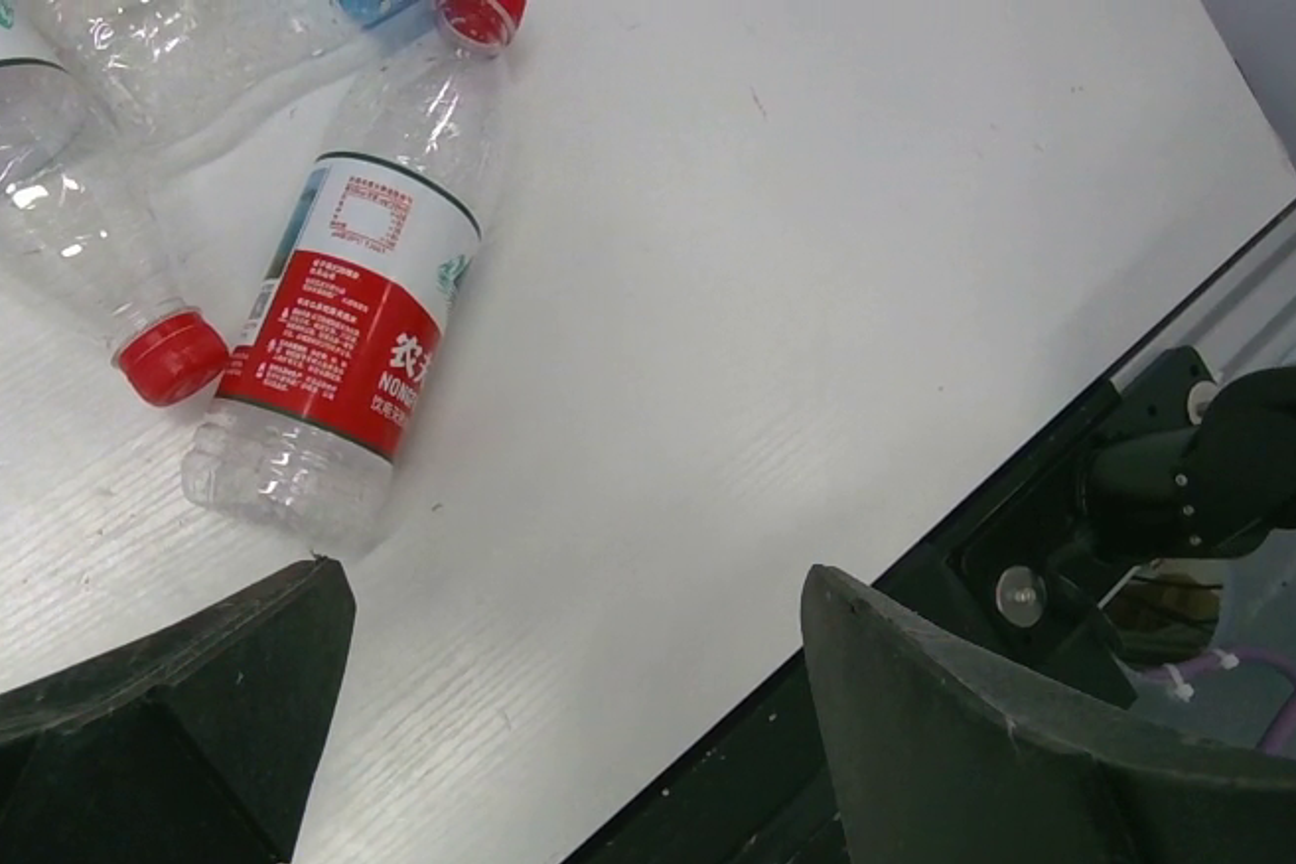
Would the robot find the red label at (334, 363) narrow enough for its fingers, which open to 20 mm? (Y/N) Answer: N.
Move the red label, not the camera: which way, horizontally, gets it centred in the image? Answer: Right.
